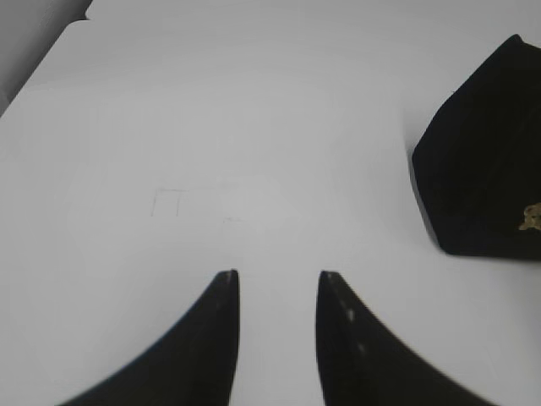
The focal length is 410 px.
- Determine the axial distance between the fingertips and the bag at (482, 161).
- 268 mm
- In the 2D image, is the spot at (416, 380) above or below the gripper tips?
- below
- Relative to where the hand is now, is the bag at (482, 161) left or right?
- right
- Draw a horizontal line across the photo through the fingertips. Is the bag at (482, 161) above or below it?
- above
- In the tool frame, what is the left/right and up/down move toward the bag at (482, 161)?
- right by 188 mm, then down by 36 mm
